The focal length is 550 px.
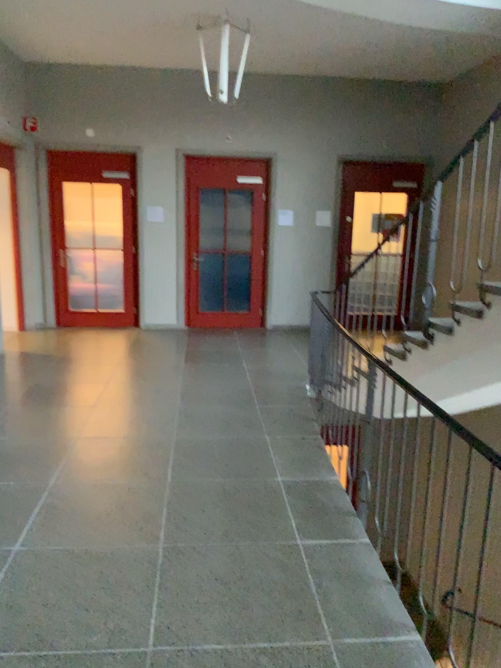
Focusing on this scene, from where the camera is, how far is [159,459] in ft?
11.8

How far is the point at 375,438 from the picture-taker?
2.75 m

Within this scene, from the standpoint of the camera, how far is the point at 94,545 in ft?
8.72

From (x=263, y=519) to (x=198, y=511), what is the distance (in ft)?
1.17

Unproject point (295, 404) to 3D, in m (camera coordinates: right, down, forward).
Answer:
(0.38, 0.66, 4.67)

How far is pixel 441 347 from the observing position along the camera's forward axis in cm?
366

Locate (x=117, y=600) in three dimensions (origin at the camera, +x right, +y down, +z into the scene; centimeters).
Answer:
(-55, 113, 229)

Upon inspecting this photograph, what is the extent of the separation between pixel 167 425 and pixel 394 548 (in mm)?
2162

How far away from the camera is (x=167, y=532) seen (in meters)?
2.79

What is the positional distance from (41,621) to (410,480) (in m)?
1.57

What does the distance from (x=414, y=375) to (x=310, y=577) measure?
1.87 metres

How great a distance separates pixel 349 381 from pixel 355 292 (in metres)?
1.65

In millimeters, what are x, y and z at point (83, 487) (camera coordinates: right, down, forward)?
(-958, 931, 3199)

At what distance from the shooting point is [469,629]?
1793 mm

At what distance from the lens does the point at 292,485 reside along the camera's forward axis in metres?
3.32

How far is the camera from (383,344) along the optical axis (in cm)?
402

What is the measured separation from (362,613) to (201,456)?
5.32ft

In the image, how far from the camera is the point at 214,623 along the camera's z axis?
2.18 meters
